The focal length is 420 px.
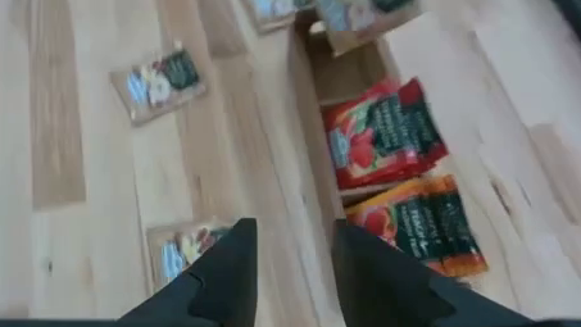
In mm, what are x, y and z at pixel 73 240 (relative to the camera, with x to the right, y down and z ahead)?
(-180, 64, 330)

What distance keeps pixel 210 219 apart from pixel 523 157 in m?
0.28

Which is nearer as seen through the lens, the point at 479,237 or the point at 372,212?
the point at 372,212

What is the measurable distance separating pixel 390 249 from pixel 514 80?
1.275 ft

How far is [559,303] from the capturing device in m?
0.34

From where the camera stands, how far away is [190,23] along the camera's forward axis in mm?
420

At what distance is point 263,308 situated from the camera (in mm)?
320

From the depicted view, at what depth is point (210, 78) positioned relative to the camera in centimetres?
39.6

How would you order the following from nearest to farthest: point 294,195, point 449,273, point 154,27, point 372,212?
point 449,273 → point 372,212 → point 294,195 → point 154,27

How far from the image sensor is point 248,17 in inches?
16.80

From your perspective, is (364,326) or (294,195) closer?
(364,326)

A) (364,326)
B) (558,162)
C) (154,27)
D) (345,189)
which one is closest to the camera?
(364,326)

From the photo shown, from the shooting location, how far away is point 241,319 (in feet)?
0.25

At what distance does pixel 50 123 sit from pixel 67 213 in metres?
0.09

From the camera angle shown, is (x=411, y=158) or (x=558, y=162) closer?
(x=411, y=158)

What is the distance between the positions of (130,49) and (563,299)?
1.427 ft

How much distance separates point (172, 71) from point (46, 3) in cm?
17.1

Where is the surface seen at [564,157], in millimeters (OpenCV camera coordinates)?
(239, -6, 383)

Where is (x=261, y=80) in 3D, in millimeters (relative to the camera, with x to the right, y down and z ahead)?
(-29, -80, 398)

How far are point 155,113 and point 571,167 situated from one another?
370 mm

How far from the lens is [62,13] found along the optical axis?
0.42 metres

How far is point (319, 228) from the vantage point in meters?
0.35

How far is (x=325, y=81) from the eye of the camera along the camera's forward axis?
0.40m
